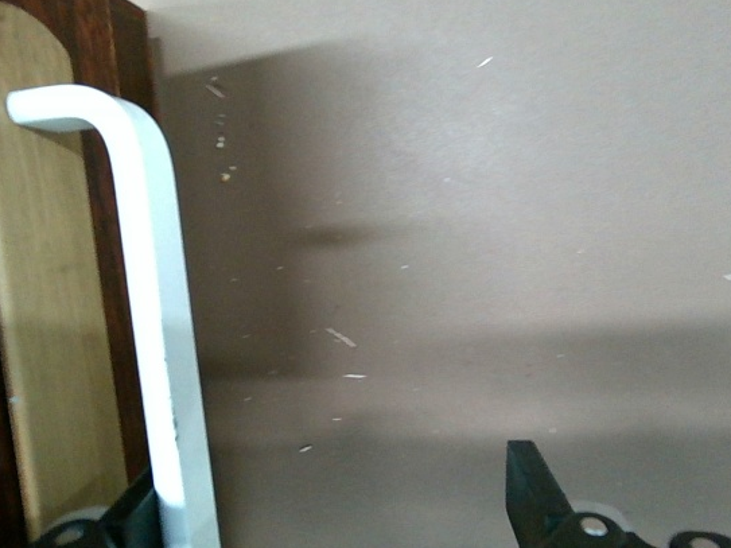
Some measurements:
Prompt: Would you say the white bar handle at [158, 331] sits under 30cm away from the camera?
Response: Yes

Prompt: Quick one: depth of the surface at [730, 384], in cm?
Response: 22.0cm

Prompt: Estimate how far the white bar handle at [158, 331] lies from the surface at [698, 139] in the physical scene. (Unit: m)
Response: 0.222m

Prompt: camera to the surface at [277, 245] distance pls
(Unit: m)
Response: 0.272m

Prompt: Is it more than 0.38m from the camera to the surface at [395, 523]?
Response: No

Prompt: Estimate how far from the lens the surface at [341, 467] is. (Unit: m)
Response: 0.275m

